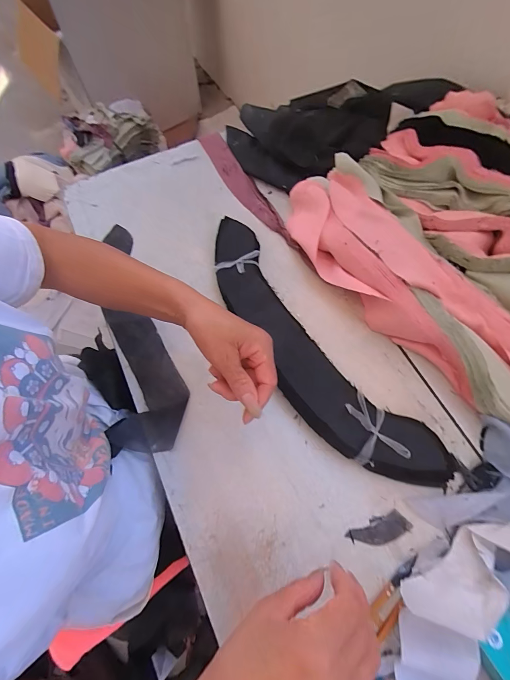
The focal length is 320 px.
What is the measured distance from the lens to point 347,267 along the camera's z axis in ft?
1.436

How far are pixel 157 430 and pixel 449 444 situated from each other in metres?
0.346

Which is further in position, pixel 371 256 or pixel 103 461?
pixel 371 256

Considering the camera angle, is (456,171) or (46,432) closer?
(46,432)

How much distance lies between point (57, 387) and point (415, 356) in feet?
1.313

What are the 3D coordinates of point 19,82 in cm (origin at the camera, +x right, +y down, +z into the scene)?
(-97.4, -106.4, 134.2)

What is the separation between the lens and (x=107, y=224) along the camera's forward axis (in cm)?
52.2

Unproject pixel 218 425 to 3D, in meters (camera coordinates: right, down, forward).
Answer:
(-0.045, 0.105, 0.396)

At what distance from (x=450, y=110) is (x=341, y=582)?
0.614 m

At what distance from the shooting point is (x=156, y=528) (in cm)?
38.3

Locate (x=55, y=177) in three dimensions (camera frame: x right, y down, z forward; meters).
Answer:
(-0.561, -0.456, 0.912)

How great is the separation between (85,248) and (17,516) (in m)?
0.247

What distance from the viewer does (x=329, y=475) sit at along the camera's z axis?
0.369 m

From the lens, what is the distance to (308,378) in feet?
1.278

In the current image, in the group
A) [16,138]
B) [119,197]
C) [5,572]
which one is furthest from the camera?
[16,138]

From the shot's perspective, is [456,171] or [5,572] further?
[456,171]

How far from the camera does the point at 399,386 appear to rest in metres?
0.409

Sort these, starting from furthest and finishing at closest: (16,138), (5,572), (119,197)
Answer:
(16,138) → (119,197) → (5,572)

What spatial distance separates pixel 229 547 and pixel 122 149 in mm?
1052

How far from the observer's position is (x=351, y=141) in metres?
0.531

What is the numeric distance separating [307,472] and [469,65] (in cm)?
57.8

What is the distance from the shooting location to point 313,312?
17.75 inches

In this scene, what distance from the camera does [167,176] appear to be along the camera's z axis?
0.559 m
